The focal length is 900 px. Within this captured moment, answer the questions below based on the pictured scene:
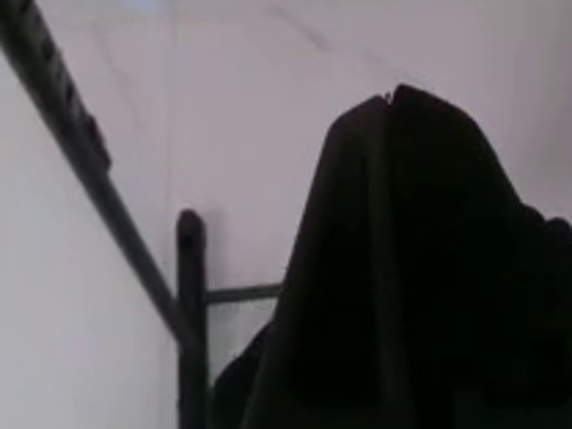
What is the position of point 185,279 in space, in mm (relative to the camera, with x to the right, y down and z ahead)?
(-134, 87, 1243)

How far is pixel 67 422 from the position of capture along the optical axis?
1.20 meters

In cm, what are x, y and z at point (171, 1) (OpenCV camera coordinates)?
(-19.2, -36.5, 151.8)

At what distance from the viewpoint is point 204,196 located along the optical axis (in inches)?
52.71

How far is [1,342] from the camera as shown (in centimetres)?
125.9

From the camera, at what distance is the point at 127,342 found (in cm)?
124.3

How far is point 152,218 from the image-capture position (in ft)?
4.37

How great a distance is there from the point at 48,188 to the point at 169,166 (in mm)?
184

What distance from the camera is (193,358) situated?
3.840 ft

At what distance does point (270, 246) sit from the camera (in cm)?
128.4

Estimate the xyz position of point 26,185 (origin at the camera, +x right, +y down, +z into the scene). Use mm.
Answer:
(-391, -45, 1373)

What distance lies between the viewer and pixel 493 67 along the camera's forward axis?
139.4cm

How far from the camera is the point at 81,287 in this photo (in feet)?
4.22

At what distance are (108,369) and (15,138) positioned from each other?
0.42 m
